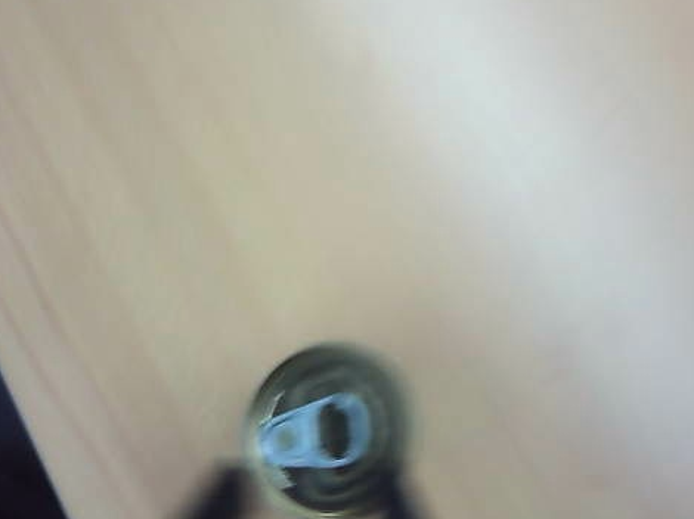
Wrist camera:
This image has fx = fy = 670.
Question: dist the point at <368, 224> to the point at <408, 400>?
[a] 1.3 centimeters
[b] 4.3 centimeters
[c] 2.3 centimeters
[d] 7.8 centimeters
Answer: d

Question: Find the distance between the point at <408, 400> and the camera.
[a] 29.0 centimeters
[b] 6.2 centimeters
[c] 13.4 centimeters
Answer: a

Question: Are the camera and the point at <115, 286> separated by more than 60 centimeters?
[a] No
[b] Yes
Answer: a

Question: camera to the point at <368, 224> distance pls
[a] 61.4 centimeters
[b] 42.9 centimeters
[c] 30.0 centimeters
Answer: c

